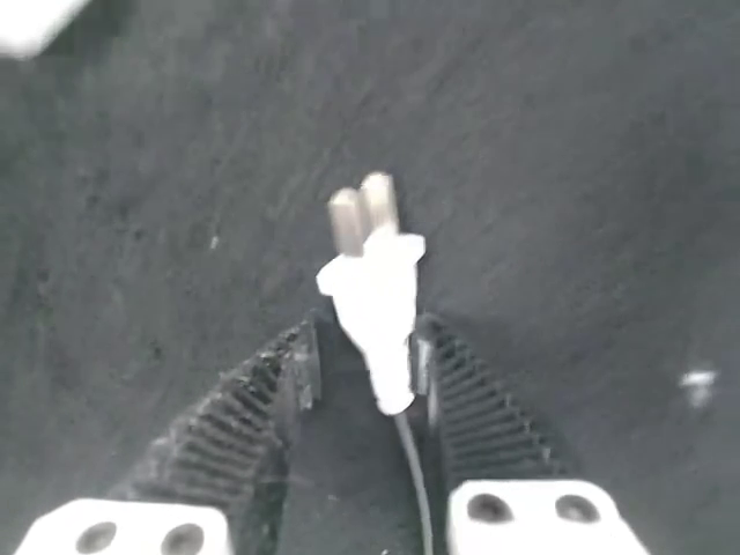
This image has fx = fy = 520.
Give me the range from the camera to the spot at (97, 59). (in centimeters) 10.8
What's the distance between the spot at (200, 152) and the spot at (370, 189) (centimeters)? 3.8
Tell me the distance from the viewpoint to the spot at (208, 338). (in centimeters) 12.2
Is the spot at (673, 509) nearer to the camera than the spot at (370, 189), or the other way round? spot at (370, 189)
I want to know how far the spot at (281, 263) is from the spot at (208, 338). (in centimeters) 2.4
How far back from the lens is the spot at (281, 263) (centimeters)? 12.1
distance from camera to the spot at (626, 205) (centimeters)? 12.8
